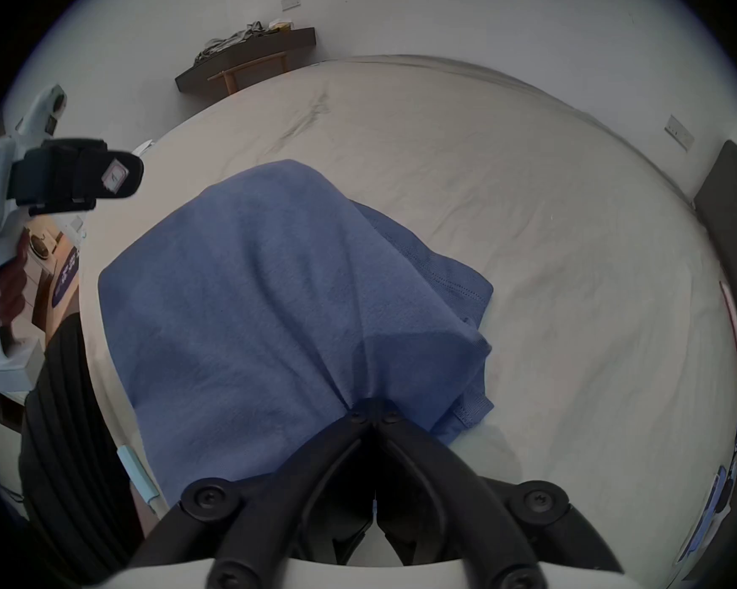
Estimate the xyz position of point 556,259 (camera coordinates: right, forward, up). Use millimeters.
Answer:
(158, 160, 31)

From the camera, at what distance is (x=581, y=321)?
132 millimetres

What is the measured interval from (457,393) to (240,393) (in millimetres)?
107

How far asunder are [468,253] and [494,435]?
0.12 metres

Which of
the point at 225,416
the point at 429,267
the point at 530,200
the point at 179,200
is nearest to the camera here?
the point at 225,416

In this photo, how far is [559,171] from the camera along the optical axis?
232mm

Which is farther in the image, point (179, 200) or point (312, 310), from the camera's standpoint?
point (179, 200)

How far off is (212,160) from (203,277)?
294mm

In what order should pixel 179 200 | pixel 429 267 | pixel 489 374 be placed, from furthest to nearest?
pixel 179 200 > pixel 429 267 > pixel 489 374

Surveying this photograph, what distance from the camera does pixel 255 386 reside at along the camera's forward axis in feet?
0.35

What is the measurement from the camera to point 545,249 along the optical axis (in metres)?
0.17

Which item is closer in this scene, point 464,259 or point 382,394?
point 382,394

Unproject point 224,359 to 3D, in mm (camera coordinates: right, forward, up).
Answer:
(-77, 110, -34)

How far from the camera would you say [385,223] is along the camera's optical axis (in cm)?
16.0

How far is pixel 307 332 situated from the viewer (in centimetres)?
11.5

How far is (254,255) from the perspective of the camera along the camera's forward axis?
12.6 centimetres

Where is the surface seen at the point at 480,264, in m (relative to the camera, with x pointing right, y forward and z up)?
(0.081, 0.160, 0.022)

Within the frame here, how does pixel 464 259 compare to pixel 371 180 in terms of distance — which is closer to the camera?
pixel 464 259

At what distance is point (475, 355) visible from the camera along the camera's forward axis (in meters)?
0.09

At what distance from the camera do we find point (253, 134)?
0.31 meters

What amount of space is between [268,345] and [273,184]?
0.10 m

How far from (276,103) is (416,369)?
61.4 cm

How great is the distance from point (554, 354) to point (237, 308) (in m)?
0.20
